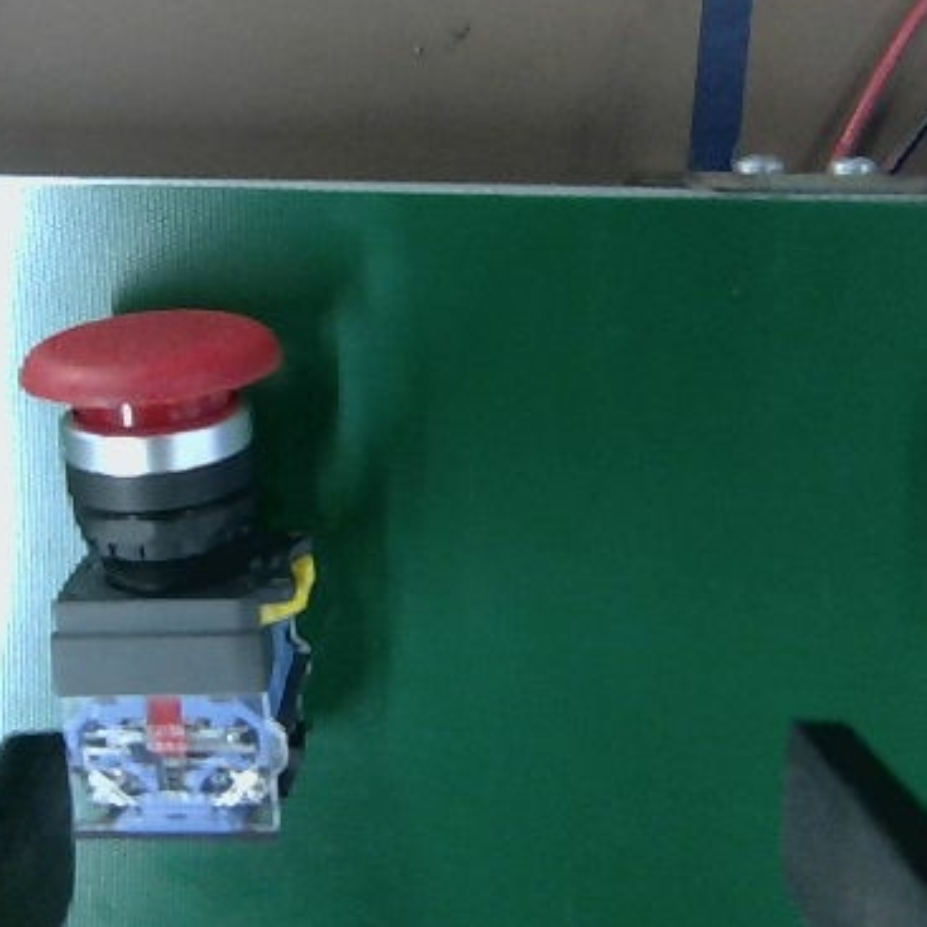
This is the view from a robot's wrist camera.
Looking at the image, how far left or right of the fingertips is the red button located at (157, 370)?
Around 3.7 cm to the left.
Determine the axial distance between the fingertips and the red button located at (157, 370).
1.6 cm in the pointing direction.
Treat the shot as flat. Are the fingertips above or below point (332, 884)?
In the shot, the fingertips are above point (332, 884).
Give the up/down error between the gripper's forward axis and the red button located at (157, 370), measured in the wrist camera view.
5.0 cm up in the wrist view.
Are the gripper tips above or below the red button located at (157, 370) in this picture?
The gripper tips appear below the red button located at (157, 370) in the picture.
